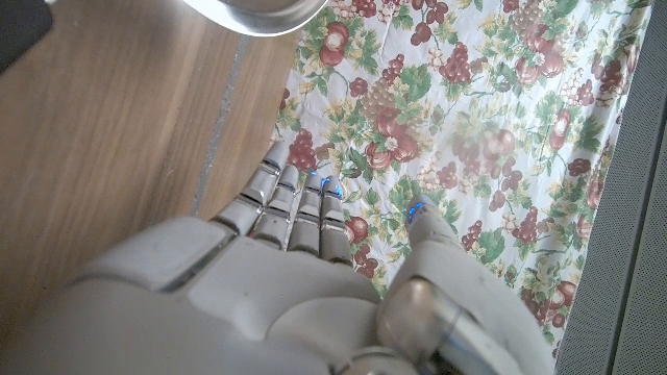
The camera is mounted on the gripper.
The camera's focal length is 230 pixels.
Question: Depth estimate for the surface at x=395, y=65, please.
[1] 4 in
[2] 21 in
[3] 13 in
[4] 7 in
Answer: 2

Question: What is the true 3D distance from the surface at x=595, y=31 to the surface at x=182, y=173?
[1] 24 in
[2] 37 in
[3] 57 in
Answer: 2

Question: How far back from the lens is the surface at x=370, y=31?
[1] 21 in
[2] 10 in
Answer: 1

